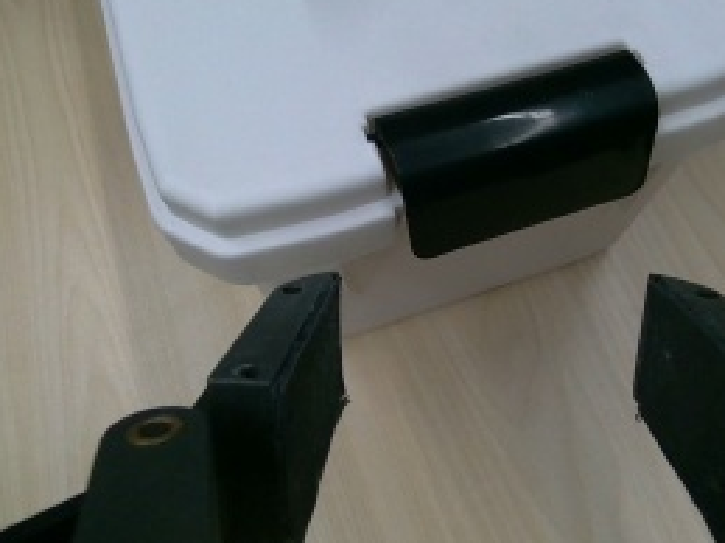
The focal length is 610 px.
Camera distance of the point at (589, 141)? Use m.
0.146
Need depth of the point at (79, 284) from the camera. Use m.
0.297
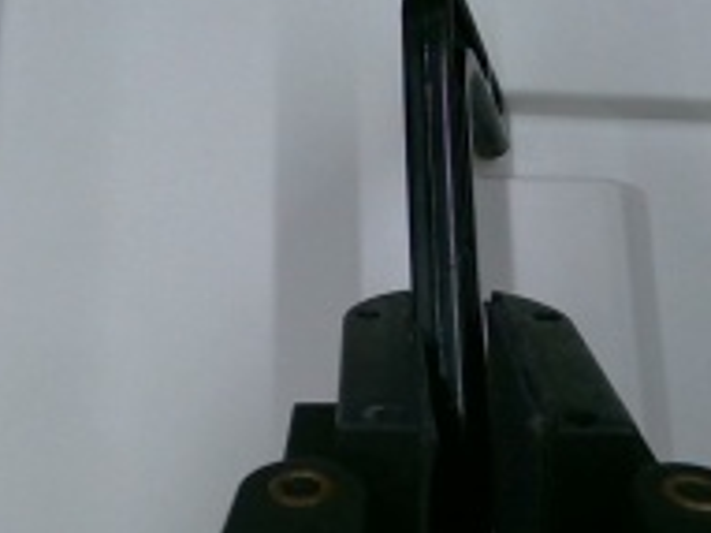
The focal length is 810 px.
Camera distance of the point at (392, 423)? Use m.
0.073
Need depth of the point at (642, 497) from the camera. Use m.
0.065
